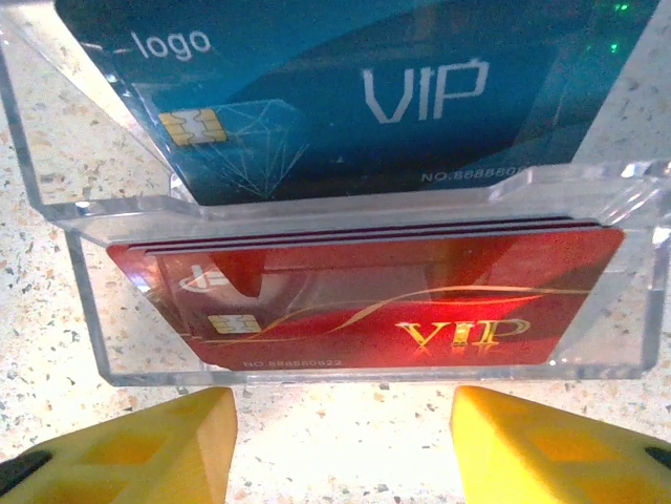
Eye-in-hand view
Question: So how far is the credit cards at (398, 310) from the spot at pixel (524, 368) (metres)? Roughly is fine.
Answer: 0.05 m.

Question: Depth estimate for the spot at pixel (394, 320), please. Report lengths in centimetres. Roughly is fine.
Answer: 9 cm.

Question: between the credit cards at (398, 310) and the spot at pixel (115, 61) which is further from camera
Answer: The credit cards at (398, 310).

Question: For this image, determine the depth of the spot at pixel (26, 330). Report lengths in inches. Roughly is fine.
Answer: 5 in.

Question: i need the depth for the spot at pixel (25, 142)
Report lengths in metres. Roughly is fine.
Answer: 0.13 m.

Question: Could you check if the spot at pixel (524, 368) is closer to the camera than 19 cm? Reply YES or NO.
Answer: YES.

